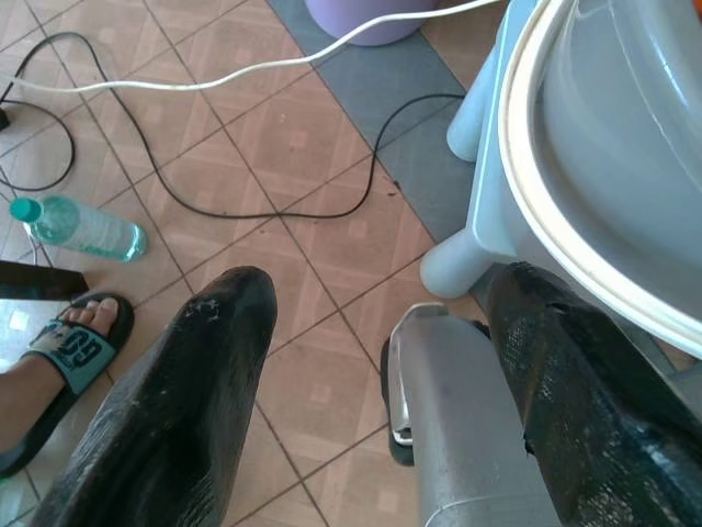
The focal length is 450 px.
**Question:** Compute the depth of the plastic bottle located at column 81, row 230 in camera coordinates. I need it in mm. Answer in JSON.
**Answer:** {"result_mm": 607}

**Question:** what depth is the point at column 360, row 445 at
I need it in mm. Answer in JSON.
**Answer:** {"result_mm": 672}

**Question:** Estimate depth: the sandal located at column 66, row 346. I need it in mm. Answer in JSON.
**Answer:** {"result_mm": 677}

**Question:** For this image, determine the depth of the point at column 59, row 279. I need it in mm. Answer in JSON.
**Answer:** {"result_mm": 708}

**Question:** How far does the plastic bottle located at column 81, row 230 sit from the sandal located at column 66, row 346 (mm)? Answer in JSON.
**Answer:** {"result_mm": 198}

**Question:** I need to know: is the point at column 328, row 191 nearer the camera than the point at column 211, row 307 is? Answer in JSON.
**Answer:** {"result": false}

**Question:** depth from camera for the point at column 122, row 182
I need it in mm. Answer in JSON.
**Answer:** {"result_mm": 773}

